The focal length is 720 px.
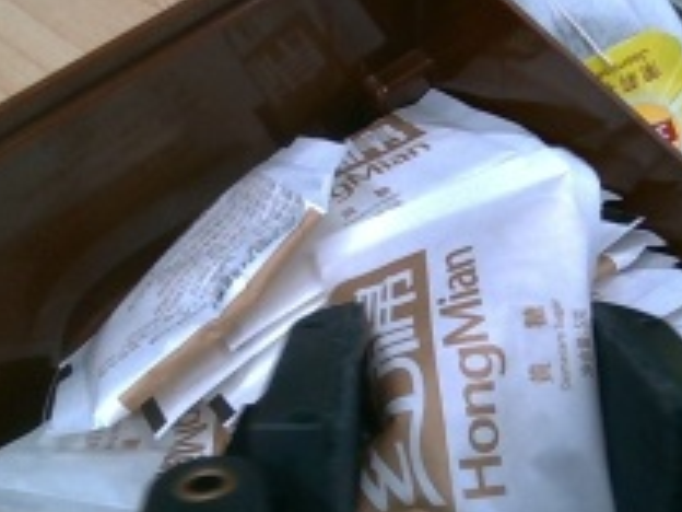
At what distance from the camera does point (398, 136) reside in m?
0.152

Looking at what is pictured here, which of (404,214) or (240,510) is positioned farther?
(404,214)

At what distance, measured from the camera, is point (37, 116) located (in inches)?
4.39

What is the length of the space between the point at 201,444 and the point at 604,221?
0.080 metres

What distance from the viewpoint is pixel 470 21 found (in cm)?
14.2

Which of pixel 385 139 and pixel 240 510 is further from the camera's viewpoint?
pixel 385 139

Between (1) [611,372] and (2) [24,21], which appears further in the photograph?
(2) [24,21]

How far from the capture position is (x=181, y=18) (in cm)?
11.6

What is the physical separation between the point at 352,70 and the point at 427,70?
1.9cm

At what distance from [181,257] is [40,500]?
0.165 ft

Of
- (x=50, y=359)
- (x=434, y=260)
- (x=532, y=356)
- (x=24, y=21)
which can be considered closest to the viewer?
(x=532, y=356)

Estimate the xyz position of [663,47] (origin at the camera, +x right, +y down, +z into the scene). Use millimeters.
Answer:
(64, -41, 138)

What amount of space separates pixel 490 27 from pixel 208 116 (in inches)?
2.21

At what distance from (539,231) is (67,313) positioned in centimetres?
9.3

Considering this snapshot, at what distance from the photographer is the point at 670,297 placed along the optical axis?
11.5 centimetres

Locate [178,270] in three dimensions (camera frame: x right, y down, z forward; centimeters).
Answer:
(-2.8, 0.3, 13.0)

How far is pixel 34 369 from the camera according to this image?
14.6 cm

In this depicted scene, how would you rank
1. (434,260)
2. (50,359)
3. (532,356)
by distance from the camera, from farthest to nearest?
(50,359), (434,260), (532,356)

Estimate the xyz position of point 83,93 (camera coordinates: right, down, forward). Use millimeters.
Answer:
(-38, -24, 113)

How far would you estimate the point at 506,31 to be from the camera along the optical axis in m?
0.135

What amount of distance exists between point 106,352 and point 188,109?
4.4cm

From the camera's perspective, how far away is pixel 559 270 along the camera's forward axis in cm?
10.6

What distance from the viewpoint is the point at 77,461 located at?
103 millimetres
